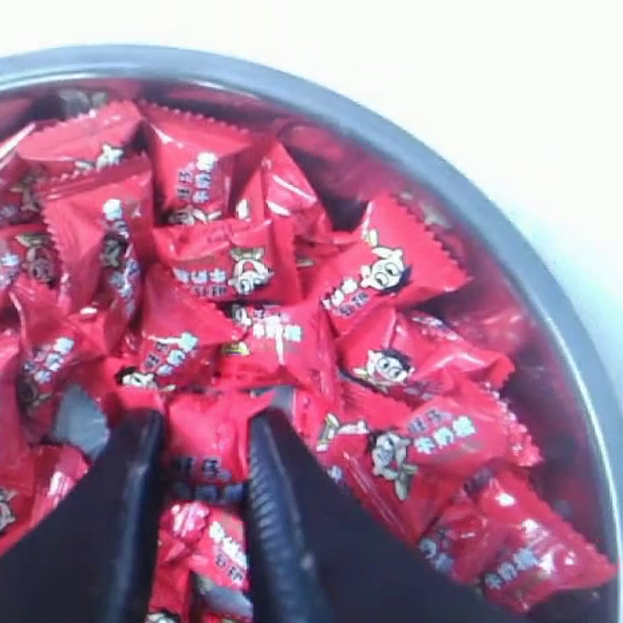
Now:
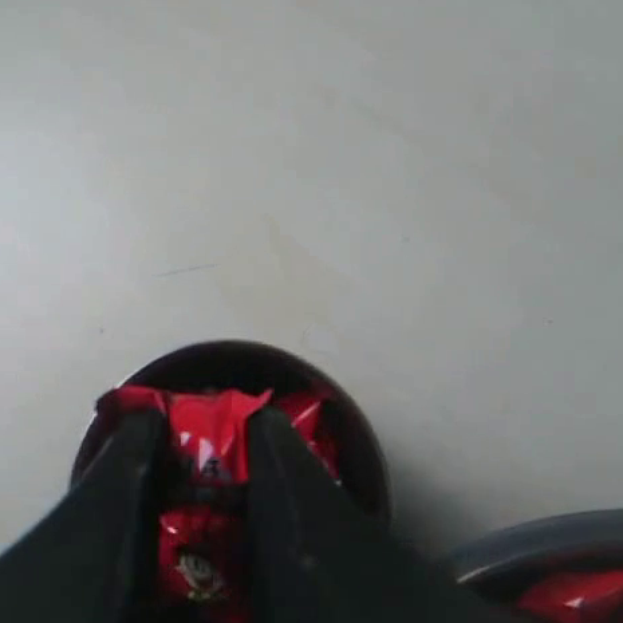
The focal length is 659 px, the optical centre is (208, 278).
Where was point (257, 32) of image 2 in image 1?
out of view
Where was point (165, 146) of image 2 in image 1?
out of view
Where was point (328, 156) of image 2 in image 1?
out of view
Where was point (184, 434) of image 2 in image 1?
moved
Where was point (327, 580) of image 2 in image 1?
on the gripper
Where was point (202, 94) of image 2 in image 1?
out of view
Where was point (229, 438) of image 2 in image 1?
moved
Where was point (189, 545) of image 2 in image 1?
moved
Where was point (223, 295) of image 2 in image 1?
out of view
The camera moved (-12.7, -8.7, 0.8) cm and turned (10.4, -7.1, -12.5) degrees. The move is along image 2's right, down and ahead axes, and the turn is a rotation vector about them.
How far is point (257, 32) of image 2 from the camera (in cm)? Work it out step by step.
In image 1: out of view, so can't triangulate
Estimated depth ≈ 26.4 cm
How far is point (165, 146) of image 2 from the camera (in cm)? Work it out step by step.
In image 1: out of view, so can't triangulate
Estimated depth ≈ 25.0 cm
